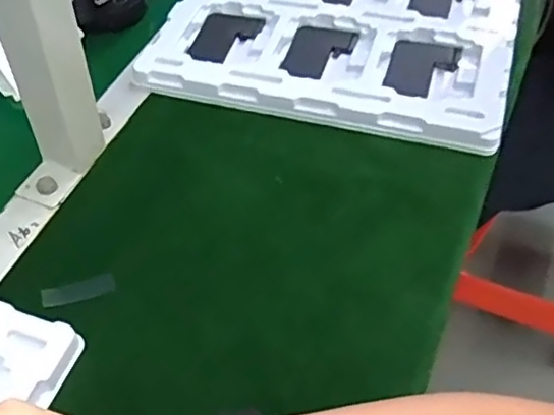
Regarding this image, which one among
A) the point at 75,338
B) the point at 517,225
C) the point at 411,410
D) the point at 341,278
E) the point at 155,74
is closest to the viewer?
the point at 411,410

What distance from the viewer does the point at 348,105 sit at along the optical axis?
53.7cm

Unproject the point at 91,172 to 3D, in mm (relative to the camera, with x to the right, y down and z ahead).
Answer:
(-152, -29, 497)

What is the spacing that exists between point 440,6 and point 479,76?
0.357 feet

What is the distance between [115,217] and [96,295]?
70mm

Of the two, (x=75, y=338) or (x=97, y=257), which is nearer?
(x=75, y=338)

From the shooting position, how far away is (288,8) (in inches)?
24.83

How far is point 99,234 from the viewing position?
45.1 centimetres

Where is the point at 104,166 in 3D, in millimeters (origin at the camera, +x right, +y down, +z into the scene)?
(-141, -34, 499)

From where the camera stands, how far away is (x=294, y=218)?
472 mm

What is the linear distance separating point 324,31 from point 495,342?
0.792m

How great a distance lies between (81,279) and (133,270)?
0.124 ft

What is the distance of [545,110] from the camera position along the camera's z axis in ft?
2.652

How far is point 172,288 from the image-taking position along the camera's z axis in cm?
42.1

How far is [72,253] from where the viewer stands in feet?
1.441

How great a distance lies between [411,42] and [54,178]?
1.127 feet

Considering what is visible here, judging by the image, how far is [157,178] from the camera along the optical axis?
0.489 metres

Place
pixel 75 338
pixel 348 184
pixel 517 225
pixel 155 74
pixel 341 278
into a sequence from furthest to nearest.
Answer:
pixel 517 225, pixel 155 74, pixel 348 184, pixel 341 278, pixel 75 338

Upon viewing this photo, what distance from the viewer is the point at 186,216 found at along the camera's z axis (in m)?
0.462

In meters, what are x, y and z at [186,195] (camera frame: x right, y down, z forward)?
(-0.070, -0.009, 0.478)

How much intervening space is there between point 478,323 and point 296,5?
76.8 centimetres

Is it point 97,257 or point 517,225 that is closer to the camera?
point 97,257

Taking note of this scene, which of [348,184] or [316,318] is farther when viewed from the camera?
[348,184]
